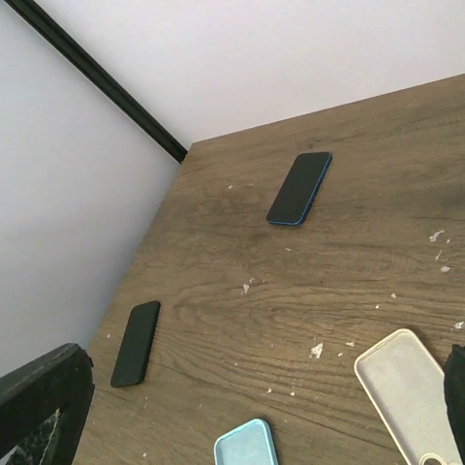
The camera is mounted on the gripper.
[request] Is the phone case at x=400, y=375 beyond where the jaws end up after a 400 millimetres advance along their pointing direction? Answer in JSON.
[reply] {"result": false}
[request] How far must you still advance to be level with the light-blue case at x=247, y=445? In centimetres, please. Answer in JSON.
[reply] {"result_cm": 22}
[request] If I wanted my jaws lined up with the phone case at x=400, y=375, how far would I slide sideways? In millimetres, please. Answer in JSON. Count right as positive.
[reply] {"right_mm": 139}
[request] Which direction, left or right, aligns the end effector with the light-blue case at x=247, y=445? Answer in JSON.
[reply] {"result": "left"}
